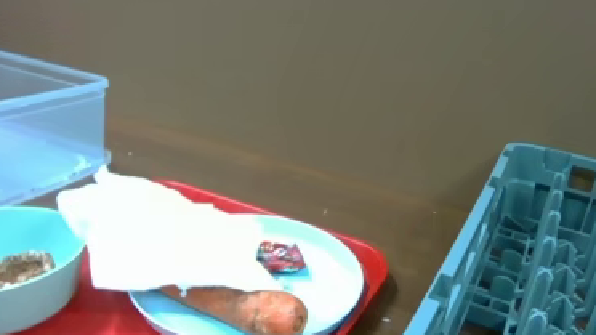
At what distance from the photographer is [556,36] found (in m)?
0.51

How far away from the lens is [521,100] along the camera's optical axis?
1.774 feet

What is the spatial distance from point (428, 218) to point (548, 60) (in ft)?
0.70

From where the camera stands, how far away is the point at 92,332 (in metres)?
0.38

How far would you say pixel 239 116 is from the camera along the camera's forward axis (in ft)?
2.38

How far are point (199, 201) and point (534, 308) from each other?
34.6 centimetres

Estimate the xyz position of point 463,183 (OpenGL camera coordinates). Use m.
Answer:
(0.199, -0.019, -0.601)

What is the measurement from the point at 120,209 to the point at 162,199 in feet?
0.12

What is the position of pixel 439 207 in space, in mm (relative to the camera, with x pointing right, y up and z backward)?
(172, -48, -610)

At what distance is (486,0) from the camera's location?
528 mm

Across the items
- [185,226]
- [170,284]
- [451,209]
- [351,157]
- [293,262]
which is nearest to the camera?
[170,284]

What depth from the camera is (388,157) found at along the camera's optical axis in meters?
0.64

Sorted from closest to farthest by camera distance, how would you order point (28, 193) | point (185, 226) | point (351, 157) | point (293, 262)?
point (185, 226)
point (293, 262)
point (28, 193)
point (351, 157)

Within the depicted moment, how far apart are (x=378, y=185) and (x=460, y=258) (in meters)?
0.35

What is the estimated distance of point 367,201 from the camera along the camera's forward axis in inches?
24.17

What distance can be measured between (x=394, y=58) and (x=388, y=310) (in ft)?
0.99

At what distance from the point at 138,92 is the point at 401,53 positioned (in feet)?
1.31

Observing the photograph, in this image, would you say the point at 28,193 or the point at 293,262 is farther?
the point at 28,193

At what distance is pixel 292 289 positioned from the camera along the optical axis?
430 mm

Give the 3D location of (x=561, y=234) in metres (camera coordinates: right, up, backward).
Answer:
(0.293, -0.074, -0.539)

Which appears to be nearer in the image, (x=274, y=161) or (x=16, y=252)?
(x=16, y=252)

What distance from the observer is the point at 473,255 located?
0.36m

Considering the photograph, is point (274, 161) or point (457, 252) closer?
point (457, 252)
